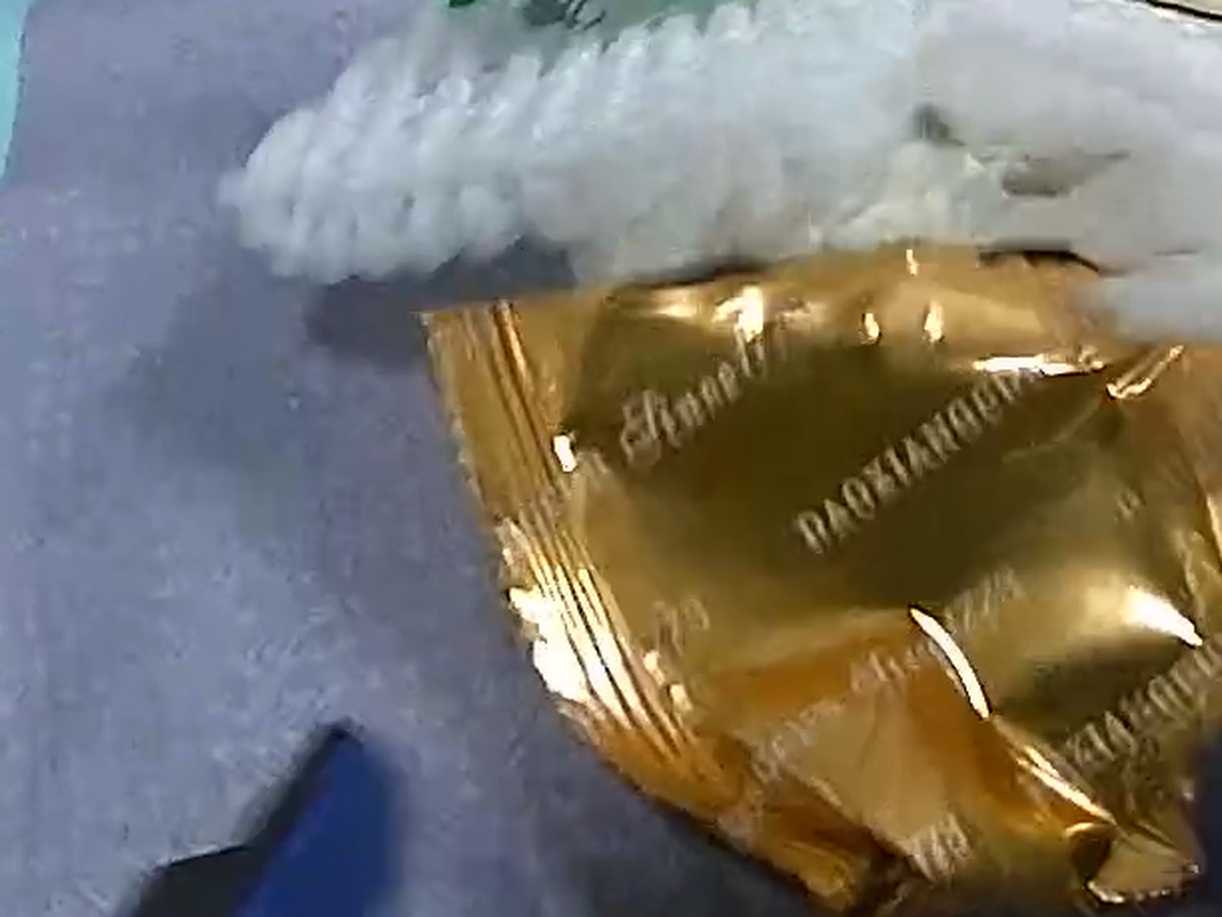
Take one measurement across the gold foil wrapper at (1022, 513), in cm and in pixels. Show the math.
Real span ≈ 6.3 cm
Endpoints: (990, 259), (1074, 913)
Apparent span = √((1074 − 990)² + (913 − 259)²) = 659 px
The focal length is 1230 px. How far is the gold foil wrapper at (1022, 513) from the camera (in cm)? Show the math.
Distance = focal length × real span / apparent span = 1230 × 6.3 / 659 = 11.8 cm
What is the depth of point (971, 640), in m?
0.110
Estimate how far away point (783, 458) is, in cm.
11.3
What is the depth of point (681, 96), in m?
0.124
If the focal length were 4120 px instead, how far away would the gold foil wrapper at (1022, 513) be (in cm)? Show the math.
Distance = focal length × real span / apparent span = 4120 × 6.3 / 659 = 39.4 cm
